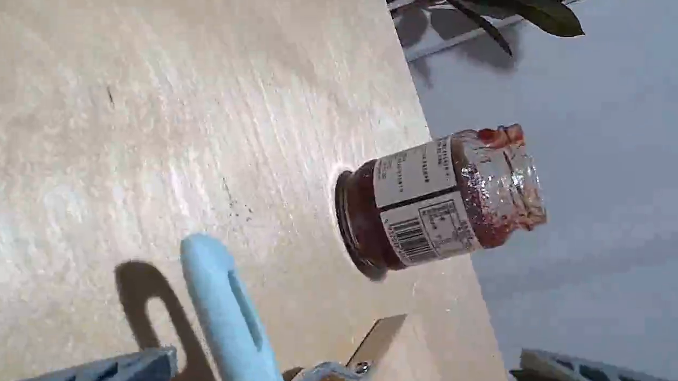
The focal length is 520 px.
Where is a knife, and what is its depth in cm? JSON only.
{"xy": [227, 316], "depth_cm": 11.8}
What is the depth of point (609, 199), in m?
1.657
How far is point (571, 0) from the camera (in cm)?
150.8
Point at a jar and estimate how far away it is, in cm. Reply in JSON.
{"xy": [457, 193], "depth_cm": 23.0}
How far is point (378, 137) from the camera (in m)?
0.342
